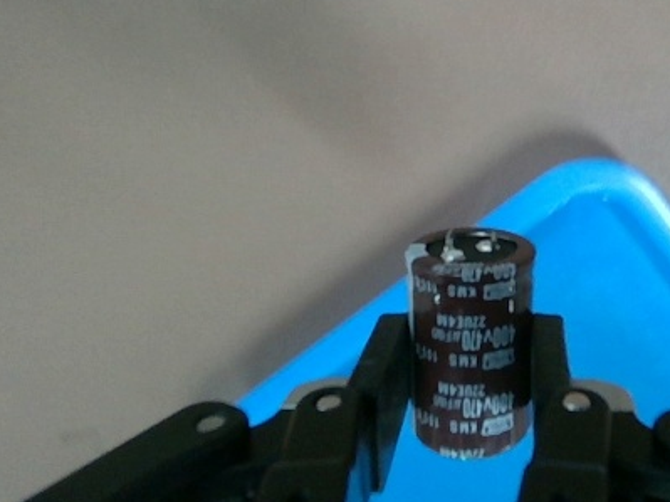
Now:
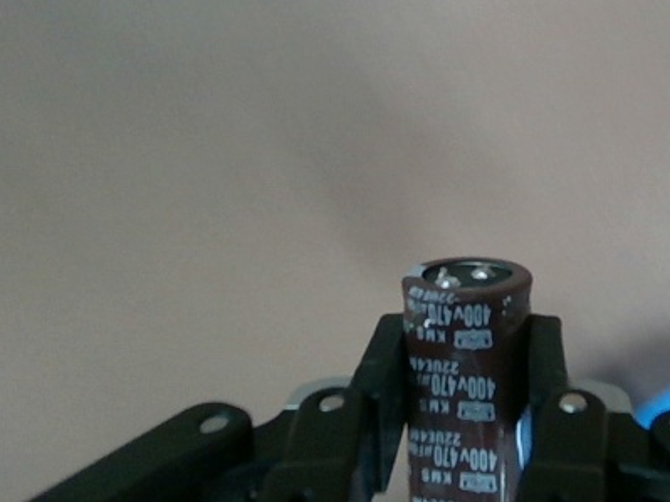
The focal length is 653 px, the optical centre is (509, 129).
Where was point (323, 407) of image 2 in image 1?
on the gripper
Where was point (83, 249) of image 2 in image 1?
[10, 82]
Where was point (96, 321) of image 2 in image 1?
[33, 148]
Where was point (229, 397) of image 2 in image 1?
[167, 209]
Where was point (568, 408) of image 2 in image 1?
on the gripper
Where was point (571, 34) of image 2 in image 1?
out of view
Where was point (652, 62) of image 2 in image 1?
out of view
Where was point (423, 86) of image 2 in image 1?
out of view
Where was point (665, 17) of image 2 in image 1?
out of view
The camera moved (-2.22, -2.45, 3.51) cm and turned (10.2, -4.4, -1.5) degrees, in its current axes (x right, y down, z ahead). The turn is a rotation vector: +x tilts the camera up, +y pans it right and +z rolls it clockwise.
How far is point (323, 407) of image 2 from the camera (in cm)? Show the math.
Same point in image 1: it moves with the camera, so can't triangulate
Estimated depth ~ 11.7 cm
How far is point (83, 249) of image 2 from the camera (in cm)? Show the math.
Same point in image 1: (10, 82)
Lens distortion: small
With the camera's turn undone = (10, 82) rotated by (-10.2, 4.4, 1.5) degrees = (84, 186)
Shift in y = 186 - 249 = -63 px
Pixels from centre = 186 - 129 = 57 px
Depth = (focal length * move down - pixels from centre * move ahead) / shift = (653 * (-2.45) - 57 * 3.51) / (-63) = (-1599.85 - 200.07) / (-63) = -1799.92 / (-63) = 28.6 cm
